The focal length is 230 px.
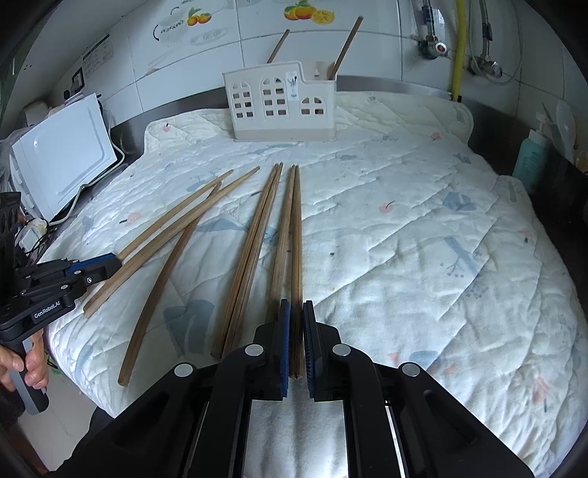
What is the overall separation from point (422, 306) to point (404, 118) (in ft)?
1.321

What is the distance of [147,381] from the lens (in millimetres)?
100

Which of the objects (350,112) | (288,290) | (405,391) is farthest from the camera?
(350,112)

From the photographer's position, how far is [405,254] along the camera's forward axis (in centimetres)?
15.5

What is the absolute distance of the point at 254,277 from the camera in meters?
0.154

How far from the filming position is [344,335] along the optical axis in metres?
0.119

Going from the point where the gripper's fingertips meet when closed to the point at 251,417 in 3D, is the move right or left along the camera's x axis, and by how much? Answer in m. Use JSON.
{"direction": "left", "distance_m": 0.022}

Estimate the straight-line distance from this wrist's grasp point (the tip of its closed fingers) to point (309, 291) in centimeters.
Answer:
1.9

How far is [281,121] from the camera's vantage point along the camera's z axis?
340 millimetres

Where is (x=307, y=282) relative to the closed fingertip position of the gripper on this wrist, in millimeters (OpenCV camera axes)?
(8, -15, 19)

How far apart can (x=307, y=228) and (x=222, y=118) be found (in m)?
0.387

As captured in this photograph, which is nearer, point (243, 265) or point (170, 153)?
point (243, 265)

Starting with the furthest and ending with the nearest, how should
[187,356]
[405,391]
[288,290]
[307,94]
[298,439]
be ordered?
1. [307,94]
2. [288,290]
3. [187,356]
4. [298,439]
5. [405,391]

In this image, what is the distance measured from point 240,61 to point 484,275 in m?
0.553

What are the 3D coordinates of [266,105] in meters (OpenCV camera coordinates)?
(-0.044, -0.243, 0.324)

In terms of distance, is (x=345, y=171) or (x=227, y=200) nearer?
(x=227, y=200)

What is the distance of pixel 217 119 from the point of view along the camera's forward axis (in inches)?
16.55

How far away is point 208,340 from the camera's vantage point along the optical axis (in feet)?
0.402

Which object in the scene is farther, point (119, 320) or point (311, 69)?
point (311, 69)

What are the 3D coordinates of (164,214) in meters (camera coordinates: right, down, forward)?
(-0.149, -0.041, 0.230)

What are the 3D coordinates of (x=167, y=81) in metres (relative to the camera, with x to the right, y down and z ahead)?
(-0.319, -0.429, 0.385)

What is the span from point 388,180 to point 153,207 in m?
0.290

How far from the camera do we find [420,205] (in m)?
0.199

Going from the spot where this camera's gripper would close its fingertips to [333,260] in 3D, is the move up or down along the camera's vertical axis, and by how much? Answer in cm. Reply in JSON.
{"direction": "up", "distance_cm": 2.9}

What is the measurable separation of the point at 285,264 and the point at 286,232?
33 millimetres

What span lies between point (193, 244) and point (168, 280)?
41 millimetres

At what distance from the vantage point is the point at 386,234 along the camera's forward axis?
0.568 ft
